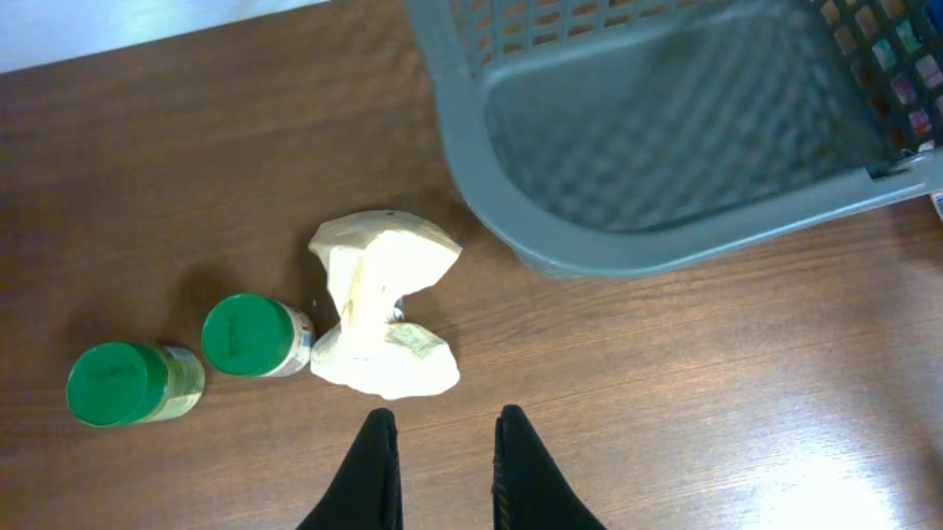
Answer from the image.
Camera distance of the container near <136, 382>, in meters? About 0.373 meters
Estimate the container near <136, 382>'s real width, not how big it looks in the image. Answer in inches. About 2.4 inches
